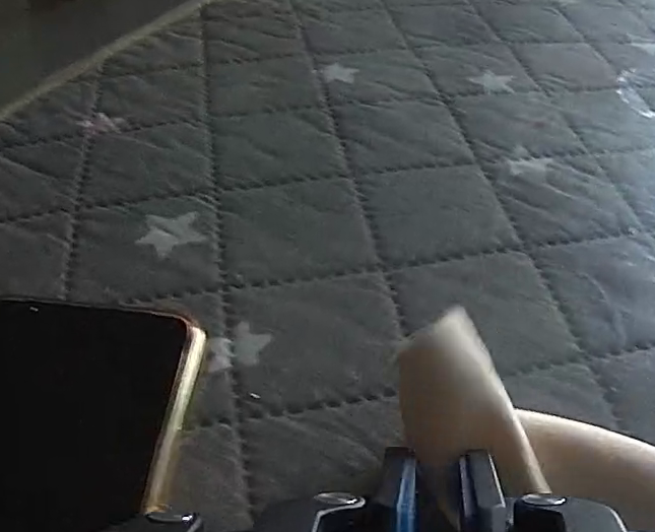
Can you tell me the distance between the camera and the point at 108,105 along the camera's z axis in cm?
33.8

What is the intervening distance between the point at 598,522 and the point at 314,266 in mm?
176

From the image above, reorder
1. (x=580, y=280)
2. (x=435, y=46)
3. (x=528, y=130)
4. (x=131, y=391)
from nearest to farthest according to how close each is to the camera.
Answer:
(x=131, y=391) < (x=580, y=280) < (x=528, y=130) < (x=435, y=46)

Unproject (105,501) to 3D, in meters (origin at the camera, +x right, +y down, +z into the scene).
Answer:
(-0.057, 0.058, 0.176)

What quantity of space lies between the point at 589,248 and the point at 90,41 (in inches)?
77.51

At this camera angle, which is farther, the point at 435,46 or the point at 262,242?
the point at 435,46

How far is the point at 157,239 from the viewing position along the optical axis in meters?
0.27

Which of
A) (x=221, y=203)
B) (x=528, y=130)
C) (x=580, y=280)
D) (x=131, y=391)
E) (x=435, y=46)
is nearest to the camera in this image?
(x=131, y=391)

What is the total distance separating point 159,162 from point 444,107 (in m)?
0.13

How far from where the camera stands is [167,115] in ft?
1.09

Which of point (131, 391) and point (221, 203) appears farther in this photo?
point (221, 203)

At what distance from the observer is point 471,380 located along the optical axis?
0.15 m

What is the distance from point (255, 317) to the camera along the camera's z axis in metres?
0.24

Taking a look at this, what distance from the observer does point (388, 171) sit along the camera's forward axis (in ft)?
0.99

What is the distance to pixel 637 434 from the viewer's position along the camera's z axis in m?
0.21

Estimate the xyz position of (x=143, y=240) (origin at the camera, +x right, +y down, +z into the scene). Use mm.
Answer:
(-67, -9, 268)

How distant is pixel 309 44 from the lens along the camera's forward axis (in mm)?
385

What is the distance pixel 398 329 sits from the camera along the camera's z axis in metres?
0.24

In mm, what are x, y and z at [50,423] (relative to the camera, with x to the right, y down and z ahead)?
(-76, 42, 193)

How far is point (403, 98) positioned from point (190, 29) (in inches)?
5.25

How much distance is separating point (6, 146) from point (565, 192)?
24.2 cm

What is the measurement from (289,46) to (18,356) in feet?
0.76

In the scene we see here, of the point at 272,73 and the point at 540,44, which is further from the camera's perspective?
the point at 540,44
